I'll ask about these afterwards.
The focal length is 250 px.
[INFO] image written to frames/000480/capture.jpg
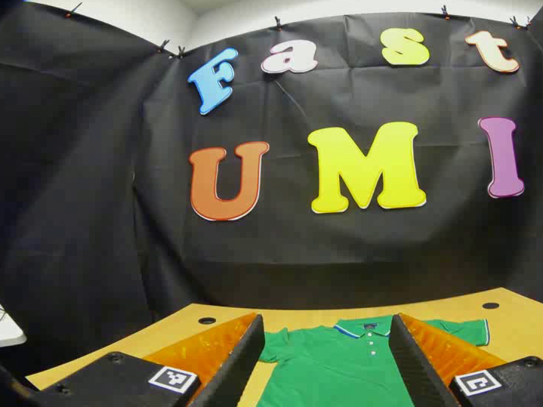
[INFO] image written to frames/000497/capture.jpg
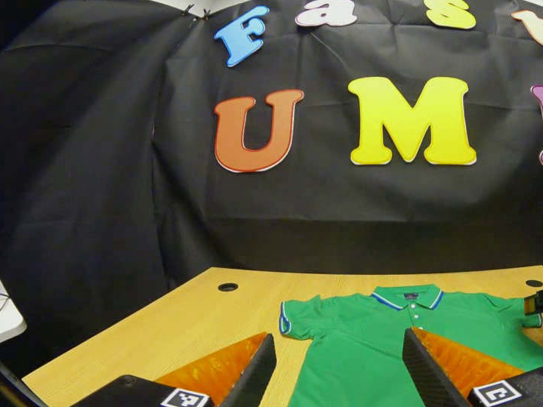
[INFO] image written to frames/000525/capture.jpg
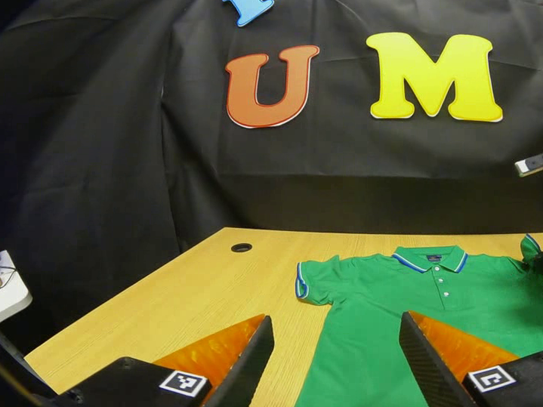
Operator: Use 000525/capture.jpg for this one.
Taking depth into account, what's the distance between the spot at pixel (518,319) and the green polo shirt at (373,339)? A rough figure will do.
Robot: 9 inches.
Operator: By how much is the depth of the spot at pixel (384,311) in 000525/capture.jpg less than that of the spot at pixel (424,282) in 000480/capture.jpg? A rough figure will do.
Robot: 12 inches.
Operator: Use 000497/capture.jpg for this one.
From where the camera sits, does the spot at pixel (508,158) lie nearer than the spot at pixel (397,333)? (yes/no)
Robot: No.
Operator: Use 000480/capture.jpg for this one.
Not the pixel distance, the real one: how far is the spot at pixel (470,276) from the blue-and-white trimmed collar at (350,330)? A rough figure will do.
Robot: 18 inches.
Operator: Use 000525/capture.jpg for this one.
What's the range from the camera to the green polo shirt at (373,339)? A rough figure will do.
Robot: 9 inches.
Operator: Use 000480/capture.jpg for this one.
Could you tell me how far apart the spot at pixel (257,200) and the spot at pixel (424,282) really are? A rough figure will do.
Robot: 23 inches.
